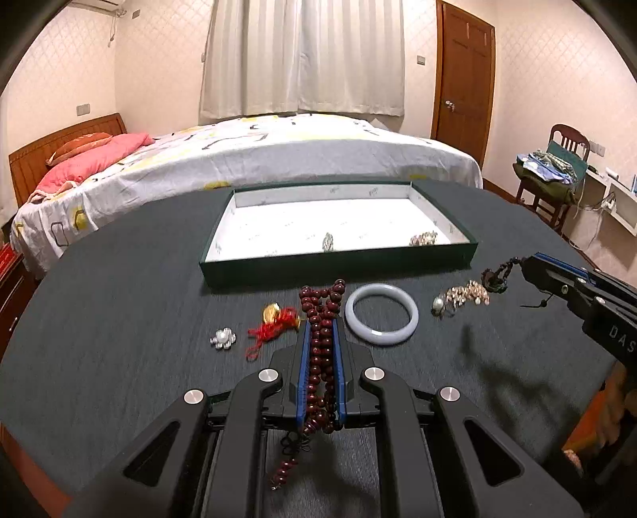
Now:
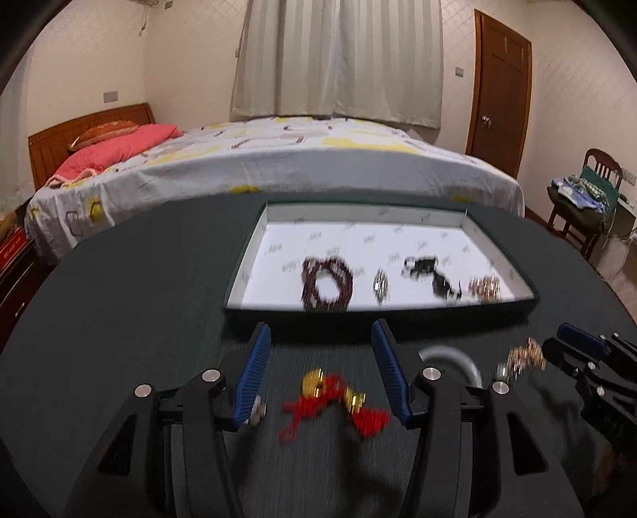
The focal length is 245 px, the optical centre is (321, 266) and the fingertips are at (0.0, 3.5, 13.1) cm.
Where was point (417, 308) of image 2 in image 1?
[355, 249]
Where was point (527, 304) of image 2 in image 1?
[464, 250]
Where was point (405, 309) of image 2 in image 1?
[345, 250]
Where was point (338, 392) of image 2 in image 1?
[291, 319]
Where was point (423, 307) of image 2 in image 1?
[357, 249]
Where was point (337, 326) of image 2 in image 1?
[292, 276]
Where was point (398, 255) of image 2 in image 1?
[346, 222]
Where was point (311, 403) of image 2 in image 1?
[269, 328]
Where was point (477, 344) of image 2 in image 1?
[415, 284]
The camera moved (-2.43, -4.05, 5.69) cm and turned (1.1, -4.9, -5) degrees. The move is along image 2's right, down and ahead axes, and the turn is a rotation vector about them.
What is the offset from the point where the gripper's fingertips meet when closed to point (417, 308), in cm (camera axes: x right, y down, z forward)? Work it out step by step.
In image 1: (355, 249)
Lens distortion: small
Without the rotation = (355, 249) rotated by (-1.1, 4.9, 5) degrees = (378, 257)
Parallax in y = 257 − 308 = -51 px
Pixels from centre = 257 − 266 = -9 px
Depth = (focal length × move down − pixels from centre × move ahead) ÷ parallax = (245 × (-4.05) − (-9) × 5.69) ÷ (-51) = (-992.25 − (-51.21)) ÷ (-51) = -941.04 ÷ (-51) = 18.5 cm
Right of the camera ≈ 7.7 cm
Down from the camera ≈ 3.4 cm
From the fingertips = (right, down, depth) − fingertips = (7.7, 3.4, 18.5) − (0.0, 3.5, 13.1) = (7.7, -0.1, 5.4) cm
Between the fingers? no
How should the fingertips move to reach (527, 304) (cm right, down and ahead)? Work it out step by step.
In image 1: (464, 250)
Lens distortion: too large to triangulate
Depth by eye ≈ 19.2 cm
Right of the camera ≈ 22.2 cm
Down from the camera ≈ 4.1 cm
From the fingertips = (right, down, depth) − fingertips = (22.2, 4.1, 19.2) − (0.0, 3.5, 13.1) = (22.2, 0.6, 6.1) cm
Between the fingers? no
